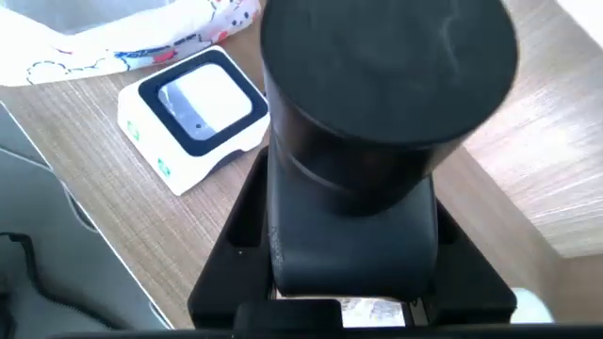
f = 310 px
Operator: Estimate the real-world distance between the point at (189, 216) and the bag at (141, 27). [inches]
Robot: approx. 7.1 inches
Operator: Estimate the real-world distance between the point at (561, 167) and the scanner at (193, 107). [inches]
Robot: approx. 18.8 inches
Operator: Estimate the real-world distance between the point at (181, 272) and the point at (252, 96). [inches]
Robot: approx. 6.8 inches
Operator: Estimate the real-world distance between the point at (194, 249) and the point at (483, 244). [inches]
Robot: approx. 15.2 inches
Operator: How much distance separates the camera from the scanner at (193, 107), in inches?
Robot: approx. 10.5 inches
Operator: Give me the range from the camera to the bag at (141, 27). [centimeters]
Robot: approx. 27.6 centimeters
